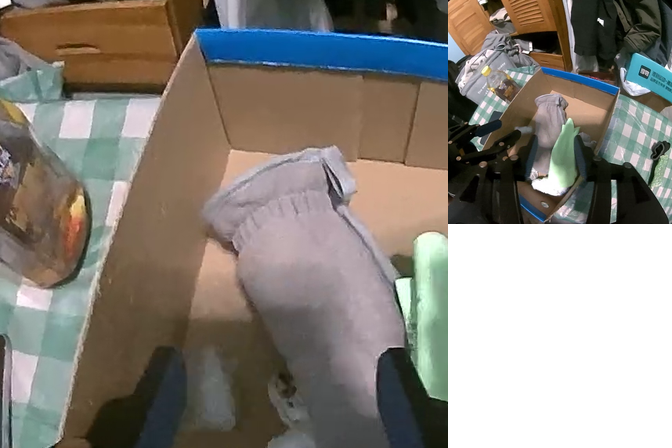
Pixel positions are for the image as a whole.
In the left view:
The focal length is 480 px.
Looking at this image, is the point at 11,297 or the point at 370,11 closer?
the point at 11,297

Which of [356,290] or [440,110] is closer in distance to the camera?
[356,290]

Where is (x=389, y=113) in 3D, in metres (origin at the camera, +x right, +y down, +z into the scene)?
(0.101, -0.068, 0.277)

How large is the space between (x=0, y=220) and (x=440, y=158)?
27.5cm

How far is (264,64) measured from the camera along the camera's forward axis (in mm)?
267

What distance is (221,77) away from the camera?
28.7 centimetres

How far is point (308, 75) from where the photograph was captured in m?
0.267

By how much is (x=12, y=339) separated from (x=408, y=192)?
0.979 feet

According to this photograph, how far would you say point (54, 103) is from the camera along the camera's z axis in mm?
394

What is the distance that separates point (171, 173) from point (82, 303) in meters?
0.127

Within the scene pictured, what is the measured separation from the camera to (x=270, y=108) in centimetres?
30.1

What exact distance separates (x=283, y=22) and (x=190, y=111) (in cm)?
53.2

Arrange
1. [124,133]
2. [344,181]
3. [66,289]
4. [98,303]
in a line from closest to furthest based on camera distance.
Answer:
[98,303] → [344,181] → [66,289] → [124,133]

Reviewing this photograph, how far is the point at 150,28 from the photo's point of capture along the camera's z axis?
0.743m

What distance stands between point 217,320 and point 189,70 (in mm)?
148

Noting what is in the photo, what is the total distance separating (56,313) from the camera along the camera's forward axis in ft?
1.057

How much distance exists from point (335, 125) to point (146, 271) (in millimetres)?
154

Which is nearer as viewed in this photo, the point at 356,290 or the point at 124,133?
the point at 356,290

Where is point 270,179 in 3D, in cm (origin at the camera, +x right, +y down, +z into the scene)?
(2.4, -2.3, 24.9)

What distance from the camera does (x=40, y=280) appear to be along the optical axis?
0.993 feet

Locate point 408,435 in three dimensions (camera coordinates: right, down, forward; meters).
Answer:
(0.034, 0.040, 0.079)

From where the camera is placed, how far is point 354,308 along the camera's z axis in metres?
0.223

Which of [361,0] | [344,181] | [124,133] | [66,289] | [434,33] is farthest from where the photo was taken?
[361,0]
